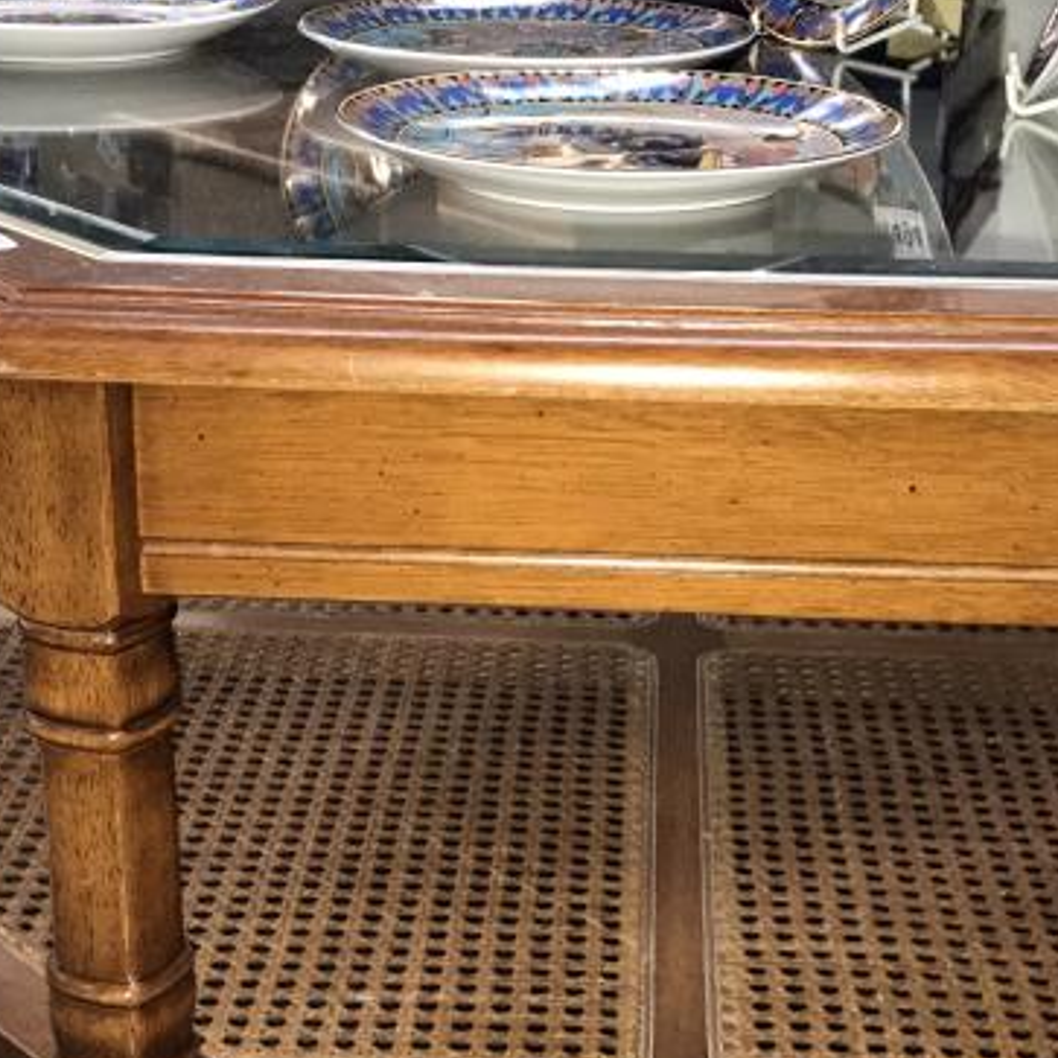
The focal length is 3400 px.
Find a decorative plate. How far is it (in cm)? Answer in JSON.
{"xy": [619, 135], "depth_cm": 128.7}
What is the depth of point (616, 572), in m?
1.17
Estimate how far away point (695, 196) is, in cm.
120.5
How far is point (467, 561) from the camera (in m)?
1.17
